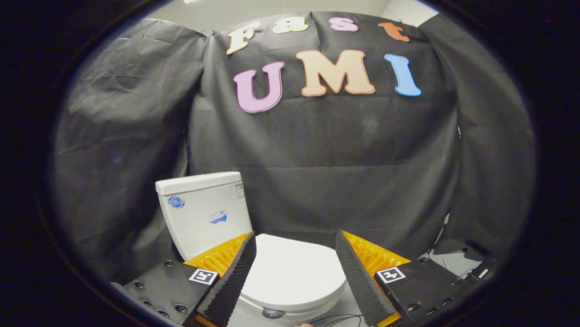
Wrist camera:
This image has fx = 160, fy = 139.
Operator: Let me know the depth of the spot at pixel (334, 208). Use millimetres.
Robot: Roughly 736mm.
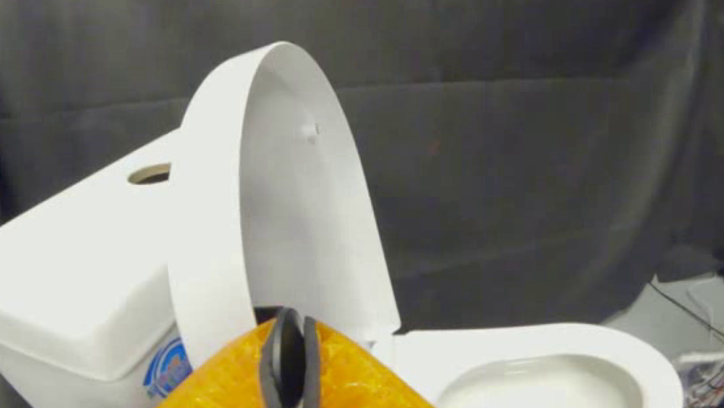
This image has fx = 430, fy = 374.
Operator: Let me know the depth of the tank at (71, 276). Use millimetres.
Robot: Roughly 152mm.
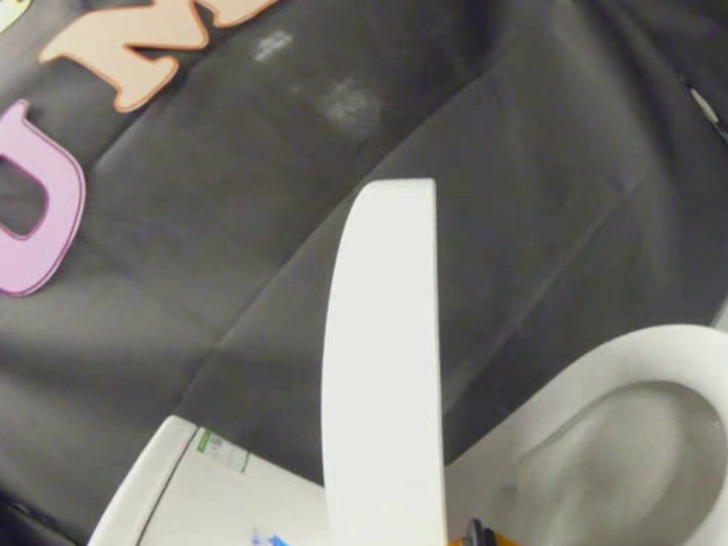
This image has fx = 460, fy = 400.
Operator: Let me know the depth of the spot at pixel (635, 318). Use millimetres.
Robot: Roughly 717mm.
